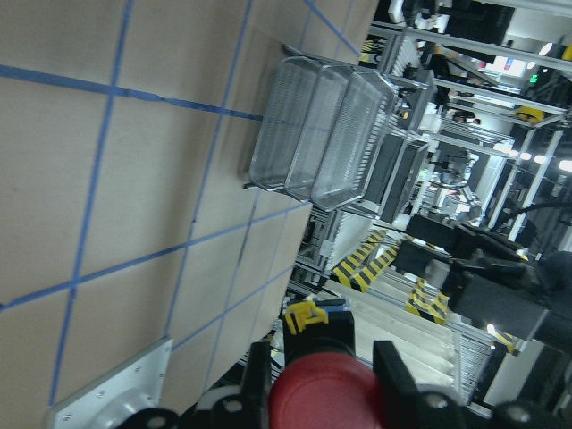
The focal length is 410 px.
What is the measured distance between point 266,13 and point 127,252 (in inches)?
17.58

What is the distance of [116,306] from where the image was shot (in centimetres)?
60.6

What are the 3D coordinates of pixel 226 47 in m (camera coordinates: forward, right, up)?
(0.623, -0.093, 0.253)

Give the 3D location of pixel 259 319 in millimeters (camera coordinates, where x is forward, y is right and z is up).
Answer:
(1325, -92, -330)

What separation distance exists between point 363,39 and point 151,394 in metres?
1.094

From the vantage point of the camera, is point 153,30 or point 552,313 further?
point 153,30

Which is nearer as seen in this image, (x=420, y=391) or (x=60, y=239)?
(x=420, y=391)

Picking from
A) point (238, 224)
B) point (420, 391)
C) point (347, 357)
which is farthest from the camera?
point (238, 224)

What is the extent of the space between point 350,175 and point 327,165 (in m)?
0.195

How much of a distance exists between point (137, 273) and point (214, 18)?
382 mm

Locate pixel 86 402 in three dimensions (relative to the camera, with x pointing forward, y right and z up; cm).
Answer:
(60.9, -29.8, -27.5)

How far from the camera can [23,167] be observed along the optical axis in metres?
0.393

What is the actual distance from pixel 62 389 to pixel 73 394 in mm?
34

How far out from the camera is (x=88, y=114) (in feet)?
1.442

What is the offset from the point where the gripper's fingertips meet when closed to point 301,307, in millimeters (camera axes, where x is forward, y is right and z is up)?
(10, -7, 20)

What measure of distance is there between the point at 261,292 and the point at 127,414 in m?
0.590

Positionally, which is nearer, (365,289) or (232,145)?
(232,145)

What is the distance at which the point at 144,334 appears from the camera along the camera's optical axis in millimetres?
706

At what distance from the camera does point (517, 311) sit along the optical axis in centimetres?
29.9

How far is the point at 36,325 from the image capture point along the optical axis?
478mm

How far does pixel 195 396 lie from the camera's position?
103.6 centimetres

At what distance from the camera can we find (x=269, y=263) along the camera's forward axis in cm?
119.8

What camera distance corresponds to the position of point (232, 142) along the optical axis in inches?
29.33

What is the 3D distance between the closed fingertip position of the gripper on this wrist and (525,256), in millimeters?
267

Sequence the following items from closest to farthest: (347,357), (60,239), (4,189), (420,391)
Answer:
(420,391)
(347,357)
(4,189)
(60,239)

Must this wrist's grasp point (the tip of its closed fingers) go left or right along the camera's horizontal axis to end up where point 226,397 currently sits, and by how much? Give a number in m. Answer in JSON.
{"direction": "left", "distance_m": 0.029}

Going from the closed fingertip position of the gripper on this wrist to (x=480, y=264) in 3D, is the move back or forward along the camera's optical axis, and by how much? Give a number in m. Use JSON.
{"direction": "forward", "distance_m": 0.172}
